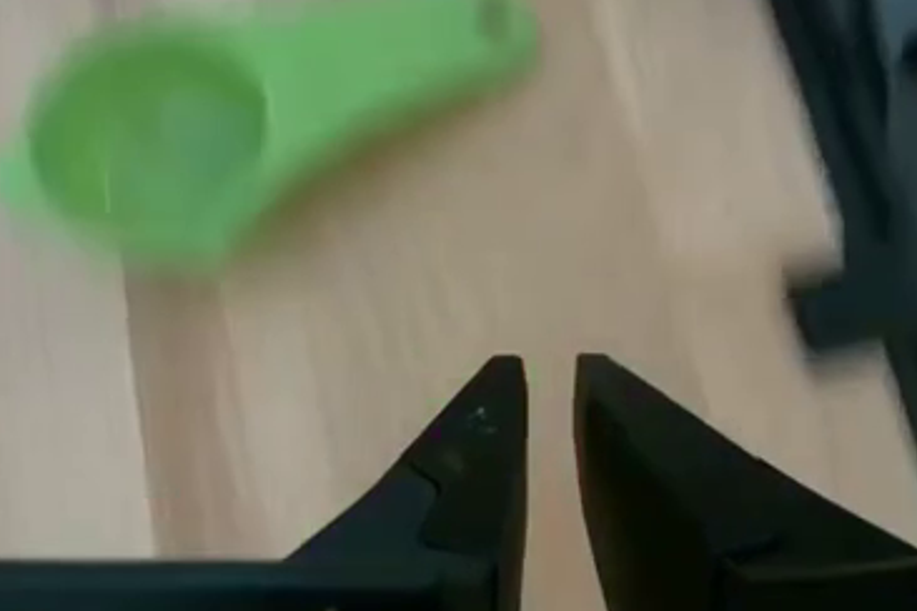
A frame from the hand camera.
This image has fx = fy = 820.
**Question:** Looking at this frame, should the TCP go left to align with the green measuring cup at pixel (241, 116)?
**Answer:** yep

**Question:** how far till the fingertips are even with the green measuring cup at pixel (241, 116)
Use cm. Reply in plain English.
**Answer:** Looks like 9.9 cm.

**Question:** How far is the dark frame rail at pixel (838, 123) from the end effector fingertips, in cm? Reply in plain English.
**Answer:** Estimated at 14.6 cm.

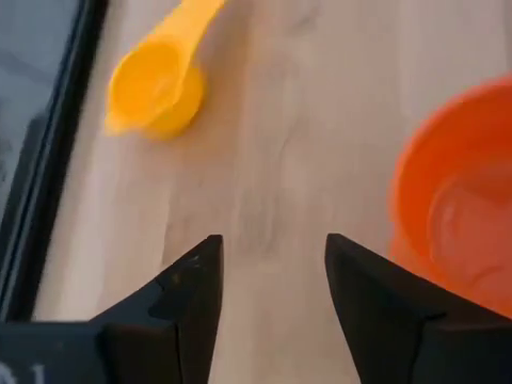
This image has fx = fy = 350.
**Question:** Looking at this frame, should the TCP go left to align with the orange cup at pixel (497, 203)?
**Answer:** nope

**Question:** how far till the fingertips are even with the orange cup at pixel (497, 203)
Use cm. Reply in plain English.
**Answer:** Looks like 3.8 cm.

